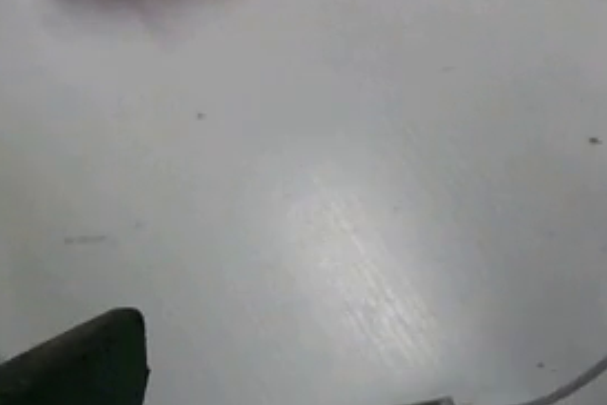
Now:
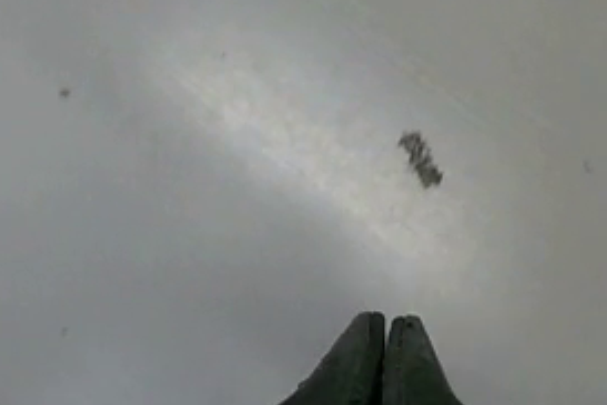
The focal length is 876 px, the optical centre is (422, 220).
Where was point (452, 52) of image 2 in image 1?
out of view
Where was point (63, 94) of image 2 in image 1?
[590, 141]
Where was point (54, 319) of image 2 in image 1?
[532, 349]
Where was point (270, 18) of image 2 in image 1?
out of view
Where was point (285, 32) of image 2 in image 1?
out of view
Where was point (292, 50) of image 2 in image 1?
out of view
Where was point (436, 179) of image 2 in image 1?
out of view
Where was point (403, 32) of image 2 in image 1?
out of view
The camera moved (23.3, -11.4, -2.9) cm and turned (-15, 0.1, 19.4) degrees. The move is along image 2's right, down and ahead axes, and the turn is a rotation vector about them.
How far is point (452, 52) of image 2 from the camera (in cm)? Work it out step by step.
Match in image 1: out of view, so can't triangulate
Depth by eye ≈ 41.8 cm
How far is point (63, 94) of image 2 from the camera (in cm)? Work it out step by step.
Match in image 1: (590, 141)
Lens distortion: small
With the camera's turn undone = (590, 141) rotated by (15, -0.1, -19.4) degrees = (521, -153)
Shift in x = 521 - 63 = 458 px
Pixels from centre = 521 - 422 = 99 px
Depth = (focal length * move right - pixels from centre * move ahead) / shift = (876 * 23.3 - 99 * (-2.9)) / 458 = (20410.8 - (-287.1)) / 458 = 20697.9 / 458 = 45.2 cm
